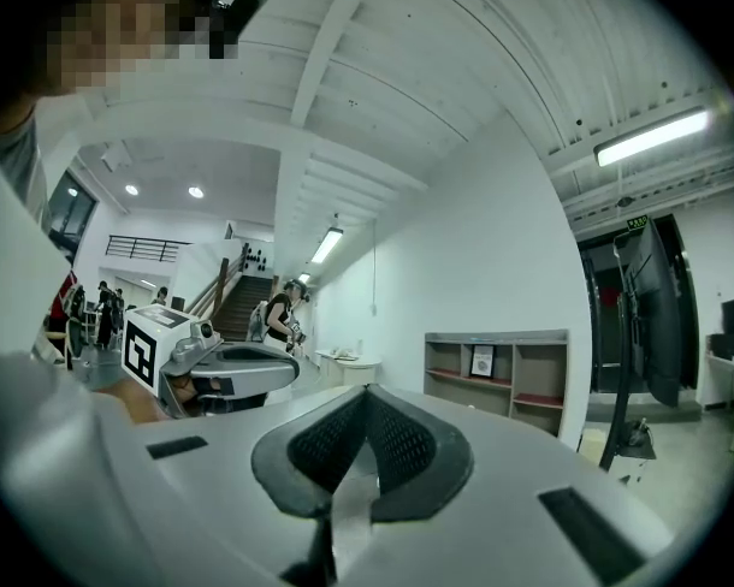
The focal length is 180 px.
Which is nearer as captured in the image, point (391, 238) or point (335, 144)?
point (335, 144)

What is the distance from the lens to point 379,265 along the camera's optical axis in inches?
88.70

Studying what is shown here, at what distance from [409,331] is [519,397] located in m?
1.04

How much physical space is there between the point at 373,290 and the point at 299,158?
1.64m

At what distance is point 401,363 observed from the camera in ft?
5.43

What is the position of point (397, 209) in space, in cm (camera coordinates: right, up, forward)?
(36.0, 98.7, 202.7)

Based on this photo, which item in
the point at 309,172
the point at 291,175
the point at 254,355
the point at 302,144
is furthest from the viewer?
the point at 309,172

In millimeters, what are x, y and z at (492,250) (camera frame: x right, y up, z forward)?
(793, 273, 1005)

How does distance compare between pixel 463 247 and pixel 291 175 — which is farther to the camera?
pixel 291 175

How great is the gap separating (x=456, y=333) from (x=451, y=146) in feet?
5.27

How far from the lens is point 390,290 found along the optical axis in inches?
78.21

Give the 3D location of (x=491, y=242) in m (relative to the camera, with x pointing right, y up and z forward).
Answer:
(0.794, 0.330, 1.012)

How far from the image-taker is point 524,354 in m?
0.75

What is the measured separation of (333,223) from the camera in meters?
2.60

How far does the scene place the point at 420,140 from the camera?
1.28 m

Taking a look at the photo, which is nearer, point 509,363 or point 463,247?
point 509,363

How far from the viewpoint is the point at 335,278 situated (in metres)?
3.80

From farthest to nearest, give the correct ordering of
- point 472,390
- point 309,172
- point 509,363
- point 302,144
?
1. point 309,172
2. point 302,144
3. point 472,390
4. point 509,363

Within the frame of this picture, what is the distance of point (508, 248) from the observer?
35.78 inches

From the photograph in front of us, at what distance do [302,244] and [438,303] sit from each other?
2753 mm

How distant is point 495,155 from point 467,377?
5.012ft

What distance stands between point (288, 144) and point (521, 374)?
6.998ft

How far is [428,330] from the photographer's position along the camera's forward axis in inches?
55.99
